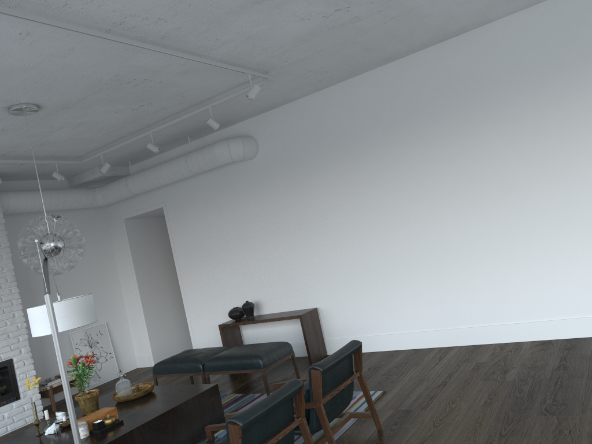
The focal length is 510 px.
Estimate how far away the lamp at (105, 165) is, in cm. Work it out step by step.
Opposite edges: (102, 155), (101, 173)
Actual size: about 24.2 cm
Apparent size = sqrt((102 - 101)^2 + (173 - 155)^2) = 18 px
Distance = focal length * actual size / apparent size = 510 * 24.2 / 18 = 685.7 cm
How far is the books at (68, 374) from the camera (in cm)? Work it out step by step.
Opposite edges: (54, 377), (73, 373)
Actual size: about 26.5 cm
Apparent size = sqrt((73 - 54)^2 + (377 - 373)^2) = 19 px
Distance = focal length * actual size / apparent size = 510 * 26.5 / 19 = 711.3 cm
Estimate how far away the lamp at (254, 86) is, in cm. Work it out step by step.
Opposite edges: (250, 74), (249, 98)
Actual size: about 23.3 cm
Apparent size = sqrt((250 - 249)^2 + (98 - 74)^2) = 24 px
Distance = focal length * actual size / apparent size = 510 * 23.3 / 24 = 495.1 cm
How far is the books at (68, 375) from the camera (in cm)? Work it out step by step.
Opposite edges: (54, 376), (73, 374)
Actual size: about 26.6 cm
Apparent size = sqrt((73 - 54)^2 + (376 - 374)^2) = 19 px
Distance = focal length * actual size / apparent size = 510 * 26.6 / 19 = 714.0 cm
